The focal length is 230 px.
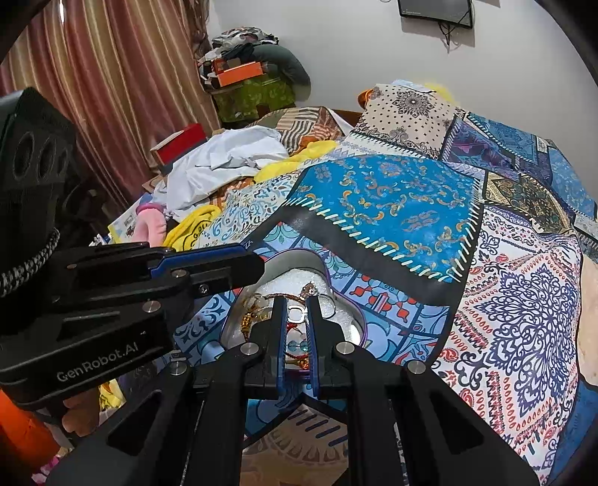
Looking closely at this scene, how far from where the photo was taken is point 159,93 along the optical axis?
1195 millimetres

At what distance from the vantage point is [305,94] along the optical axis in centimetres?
147.1

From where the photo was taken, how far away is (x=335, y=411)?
11.3 centimetres

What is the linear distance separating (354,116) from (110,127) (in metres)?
1.517

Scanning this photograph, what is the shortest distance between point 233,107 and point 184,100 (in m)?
0.407

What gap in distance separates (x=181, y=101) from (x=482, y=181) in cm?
181.1

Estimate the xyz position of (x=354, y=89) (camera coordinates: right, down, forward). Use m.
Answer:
(0.418, -1.042, 1.226)

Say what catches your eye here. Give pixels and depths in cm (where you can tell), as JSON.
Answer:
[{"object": "small metal tin", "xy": [351, 322], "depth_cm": 15.2}, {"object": "patchwork bedspread", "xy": [392, 198], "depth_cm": 25.1}, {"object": "jewelry", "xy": [295, 314]}]

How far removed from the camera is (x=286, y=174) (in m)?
0.307

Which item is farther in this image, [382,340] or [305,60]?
[305,60]

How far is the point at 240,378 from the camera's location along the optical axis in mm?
65

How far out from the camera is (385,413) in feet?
0.154

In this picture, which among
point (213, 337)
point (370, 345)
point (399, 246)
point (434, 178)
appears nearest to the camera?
point (370, 345)

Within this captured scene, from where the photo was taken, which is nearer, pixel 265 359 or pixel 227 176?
pixel 265 359

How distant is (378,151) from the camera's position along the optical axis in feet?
1.491

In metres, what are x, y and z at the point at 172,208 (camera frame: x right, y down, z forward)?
(-0.359, -0.118, 0.626)

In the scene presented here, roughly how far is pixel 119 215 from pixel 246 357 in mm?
1773

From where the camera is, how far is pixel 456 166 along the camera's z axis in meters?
0.318
